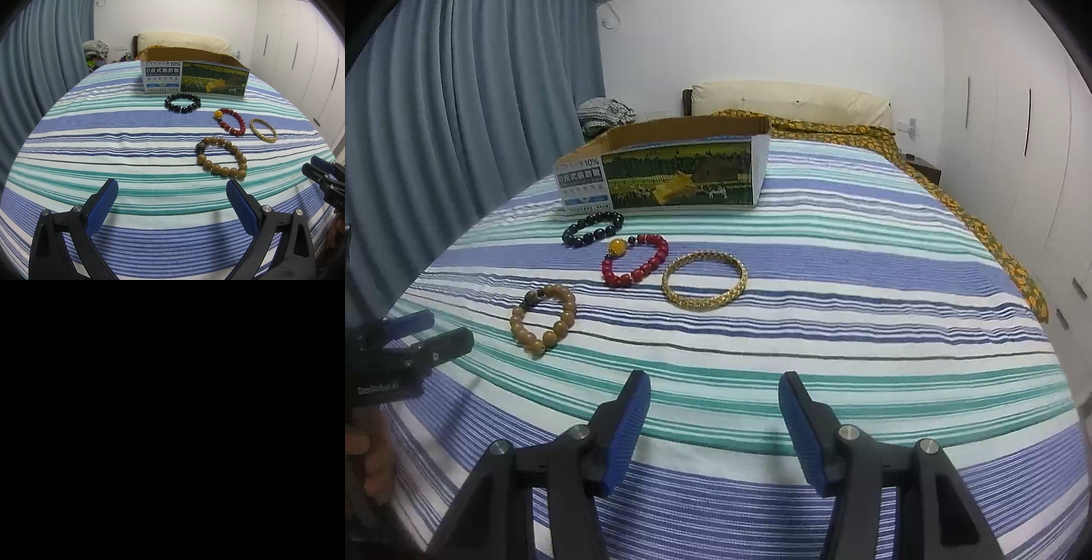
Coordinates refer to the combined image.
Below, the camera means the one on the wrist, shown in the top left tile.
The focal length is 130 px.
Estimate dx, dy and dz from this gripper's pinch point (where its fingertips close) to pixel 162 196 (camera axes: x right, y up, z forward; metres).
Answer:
(-0.009, -0.022, 0.000)

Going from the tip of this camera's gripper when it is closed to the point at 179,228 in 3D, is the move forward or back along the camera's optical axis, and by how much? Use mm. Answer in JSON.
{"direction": "back", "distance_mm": 24}

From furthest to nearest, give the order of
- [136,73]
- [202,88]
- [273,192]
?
[136,73] → [202,88] → [273,192]

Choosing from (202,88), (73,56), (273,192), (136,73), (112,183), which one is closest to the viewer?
(112,183)

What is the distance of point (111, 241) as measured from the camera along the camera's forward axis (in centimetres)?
9.1

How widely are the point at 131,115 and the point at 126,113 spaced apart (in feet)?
0.043

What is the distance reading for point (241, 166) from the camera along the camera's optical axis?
0.498ft

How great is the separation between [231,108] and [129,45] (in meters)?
2.469

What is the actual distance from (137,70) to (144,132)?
0.372 m

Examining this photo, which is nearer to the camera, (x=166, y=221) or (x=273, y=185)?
(x=166, y=221)

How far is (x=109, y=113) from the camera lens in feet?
0.777

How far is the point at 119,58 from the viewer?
1.988 m

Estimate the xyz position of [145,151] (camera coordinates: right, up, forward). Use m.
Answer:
(-0.034, -0.011, 0.174)

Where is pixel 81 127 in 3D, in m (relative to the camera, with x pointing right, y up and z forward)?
(-0.165, 0.027, 0.203)

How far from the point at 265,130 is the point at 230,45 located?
8.695 ft

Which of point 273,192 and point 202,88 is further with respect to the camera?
point 202,88

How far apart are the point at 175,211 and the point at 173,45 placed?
7.741 ft

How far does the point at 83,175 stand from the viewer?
0.455 feet

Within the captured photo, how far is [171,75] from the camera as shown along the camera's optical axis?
10.70 inches

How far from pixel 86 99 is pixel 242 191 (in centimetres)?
37.0

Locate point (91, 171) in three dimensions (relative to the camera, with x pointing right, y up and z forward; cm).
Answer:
(-10.1, -3.6, 14.5)

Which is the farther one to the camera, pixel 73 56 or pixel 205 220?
pixel 73 56

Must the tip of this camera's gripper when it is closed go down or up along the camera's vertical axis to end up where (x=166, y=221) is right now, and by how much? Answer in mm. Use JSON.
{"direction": "down", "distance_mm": 41}

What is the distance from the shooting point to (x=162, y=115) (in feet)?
0.773

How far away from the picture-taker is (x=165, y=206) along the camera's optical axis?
0.123 m

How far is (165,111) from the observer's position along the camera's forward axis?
0.244m

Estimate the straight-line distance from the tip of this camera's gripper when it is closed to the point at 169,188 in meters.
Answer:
0.017
